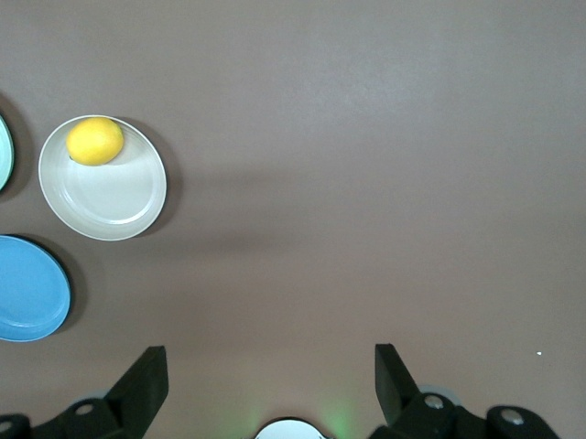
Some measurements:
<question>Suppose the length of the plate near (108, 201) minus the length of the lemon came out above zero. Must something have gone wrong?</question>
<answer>no</answer>
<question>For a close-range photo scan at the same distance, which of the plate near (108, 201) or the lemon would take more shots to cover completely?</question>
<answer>the plate</answer>
